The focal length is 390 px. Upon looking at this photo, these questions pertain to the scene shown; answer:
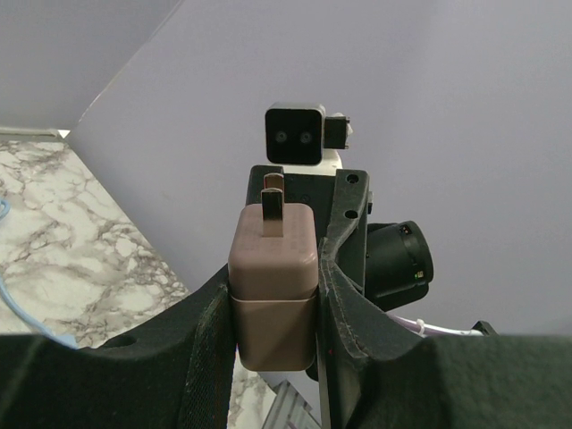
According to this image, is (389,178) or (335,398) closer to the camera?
(335,398)

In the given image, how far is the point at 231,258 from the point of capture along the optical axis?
111 mm

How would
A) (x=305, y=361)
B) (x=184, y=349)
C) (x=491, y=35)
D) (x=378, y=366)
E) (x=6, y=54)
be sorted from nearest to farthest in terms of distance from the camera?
(x=378, y=366)
(x=184, y=349)
(x=305, y=361)
(x=6, y=54)
(x=491, y=35)

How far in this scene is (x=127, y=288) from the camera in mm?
695

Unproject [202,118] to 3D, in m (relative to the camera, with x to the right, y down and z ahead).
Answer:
(-0.174, -0.200, 0.816)

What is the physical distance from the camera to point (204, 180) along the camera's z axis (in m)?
0.836

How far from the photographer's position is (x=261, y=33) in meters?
0.761

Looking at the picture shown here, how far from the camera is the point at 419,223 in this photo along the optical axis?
740 mm

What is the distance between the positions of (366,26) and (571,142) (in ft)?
1.366

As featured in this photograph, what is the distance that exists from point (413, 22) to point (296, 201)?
591mm

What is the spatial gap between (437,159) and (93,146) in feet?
2.418

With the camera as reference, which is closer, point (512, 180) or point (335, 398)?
point (335, 398)

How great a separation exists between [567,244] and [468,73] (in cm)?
35.8

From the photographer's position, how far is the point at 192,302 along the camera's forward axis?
9.9cm

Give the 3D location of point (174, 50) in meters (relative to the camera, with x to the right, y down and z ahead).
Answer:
(-0.230, -0.339, 0.808)

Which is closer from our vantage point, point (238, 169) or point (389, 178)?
point (389, 178)

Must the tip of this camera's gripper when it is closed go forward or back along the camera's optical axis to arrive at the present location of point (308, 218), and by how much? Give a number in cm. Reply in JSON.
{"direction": "back", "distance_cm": 2.2}

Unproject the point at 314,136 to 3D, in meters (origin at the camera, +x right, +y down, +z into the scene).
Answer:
(0.020, -0.056, 0.277)

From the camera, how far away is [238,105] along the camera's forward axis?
79.4 cm

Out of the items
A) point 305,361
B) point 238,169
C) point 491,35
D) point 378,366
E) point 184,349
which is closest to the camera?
point 378,366

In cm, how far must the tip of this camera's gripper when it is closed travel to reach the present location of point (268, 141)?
15.2

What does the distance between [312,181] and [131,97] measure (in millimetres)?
721

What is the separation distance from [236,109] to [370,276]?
1.890ft

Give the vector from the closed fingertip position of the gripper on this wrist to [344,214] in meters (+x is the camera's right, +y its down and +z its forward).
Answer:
(0.037, -0.020, 0.076)

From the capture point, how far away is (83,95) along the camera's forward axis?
2.709 ft

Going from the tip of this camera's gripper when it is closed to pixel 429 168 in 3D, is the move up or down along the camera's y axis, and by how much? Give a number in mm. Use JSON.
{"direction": "up", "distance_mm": 107}

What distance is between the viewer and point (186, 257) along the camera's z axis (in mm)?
867
